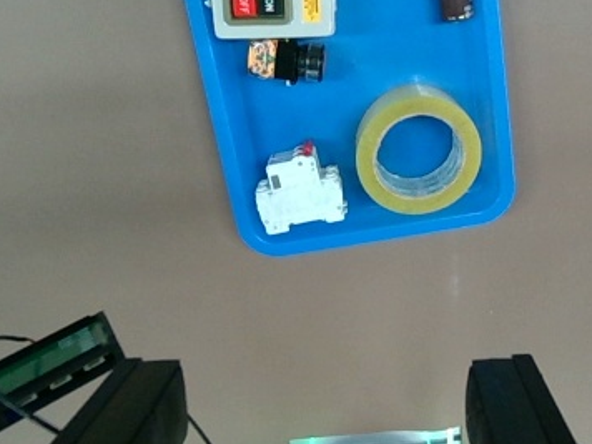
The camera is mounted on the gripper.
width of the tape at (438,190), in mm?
Around 111 millimeters across.
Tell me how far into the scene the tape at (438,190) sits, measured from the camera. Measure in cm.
Looks like 59.1 centimeters.
